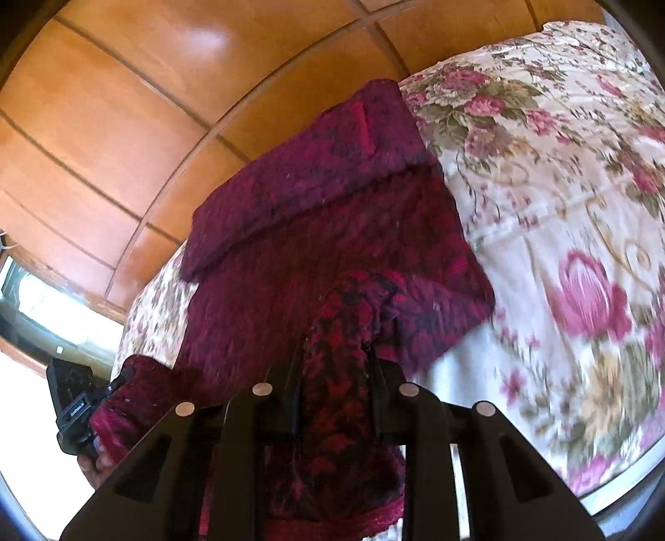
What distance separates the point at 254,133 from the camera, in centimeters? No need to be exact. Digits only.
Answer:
48
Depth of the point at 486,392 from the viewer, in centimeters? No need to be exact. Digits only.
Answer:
12
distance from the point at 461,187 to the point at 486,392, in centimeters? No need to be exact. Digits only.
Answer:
17
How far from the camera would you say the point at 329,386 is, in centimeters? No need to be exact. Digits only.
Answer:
8
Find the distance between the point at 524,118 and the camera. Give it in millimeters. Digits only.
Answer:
181
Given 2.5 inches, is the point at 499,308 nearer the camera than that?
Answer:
no
